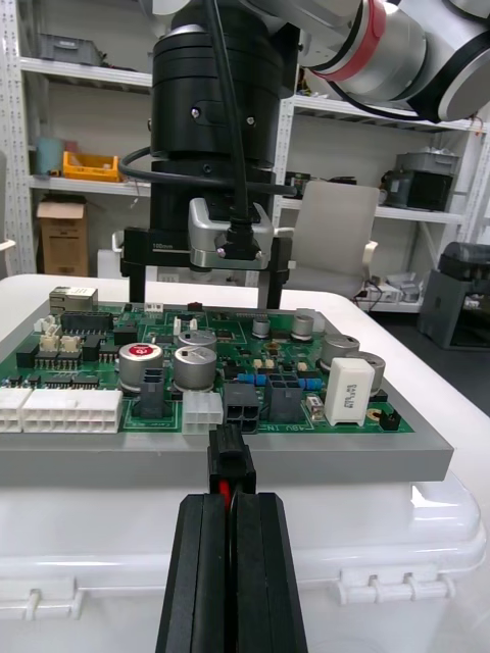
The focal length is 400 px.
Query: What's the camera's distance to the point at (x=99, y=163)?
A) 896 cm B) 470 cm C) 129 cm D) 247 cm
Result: D) 247 cm
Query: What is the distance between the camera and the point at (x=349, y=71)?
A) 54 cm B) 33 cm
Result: B) 33 cm
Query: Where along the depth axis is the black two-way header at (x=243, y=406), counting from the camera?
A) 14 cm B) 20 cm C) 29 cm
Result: A) 14 cm
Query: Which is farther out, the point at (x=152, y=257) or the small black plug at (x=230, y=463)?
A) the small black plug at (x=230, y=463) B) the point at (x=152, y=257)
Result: B) the point at (x=152, y=257)
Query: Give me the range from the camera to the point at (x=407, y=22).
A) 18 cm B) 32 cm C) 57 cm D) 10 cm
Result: B) 32 cm
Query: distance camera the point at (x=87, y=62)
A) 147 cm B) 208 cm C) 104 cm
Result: B) 208 cm
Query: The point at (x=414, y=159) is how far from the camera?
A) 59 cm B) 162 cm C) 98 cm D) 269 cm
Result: D) 269 cm
